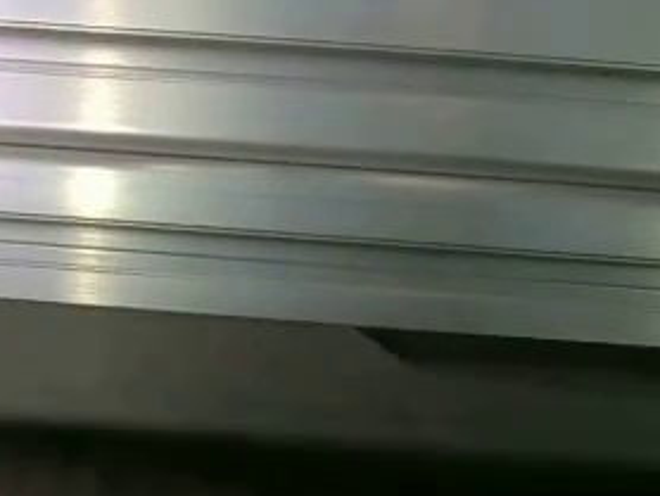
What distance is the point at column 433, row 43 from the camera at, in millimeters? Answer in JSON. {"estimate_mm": 200}
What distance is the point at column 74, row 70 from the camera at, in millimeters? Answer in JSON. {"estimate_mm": 204}
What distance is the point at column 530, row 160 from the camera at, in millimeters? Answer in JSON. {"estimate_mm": 206}
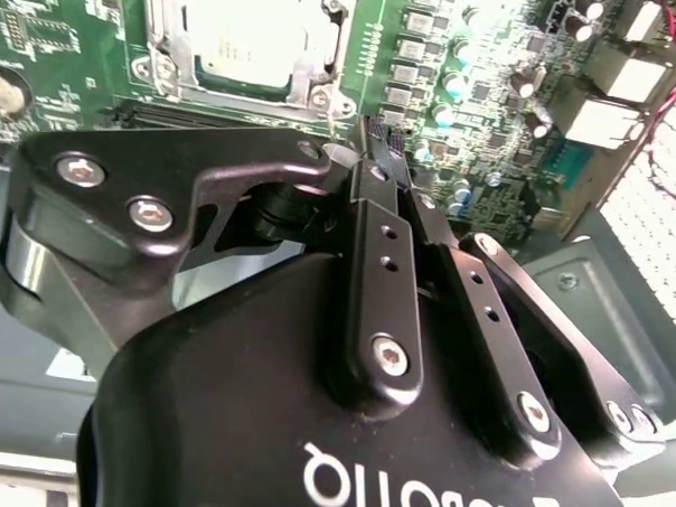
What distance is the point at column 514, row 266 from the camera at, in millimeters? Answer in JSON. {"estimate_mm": 129}
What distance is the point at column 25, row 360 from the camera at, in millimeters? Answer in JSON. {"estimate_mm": 156}
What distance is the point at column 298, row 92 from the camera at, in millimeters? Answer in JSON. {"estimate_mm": 195}
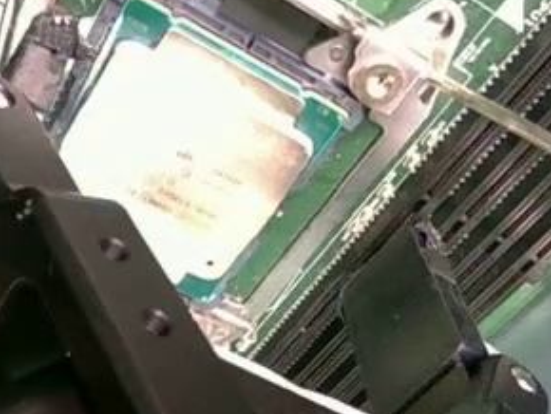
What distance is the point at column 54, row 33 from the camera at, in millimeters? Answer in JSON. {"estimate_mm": 135}
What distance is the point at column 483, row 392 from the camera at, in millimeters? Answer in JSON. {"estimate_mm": 114}
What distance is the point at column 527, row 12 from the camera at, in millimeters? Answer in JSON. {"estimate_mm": 142}
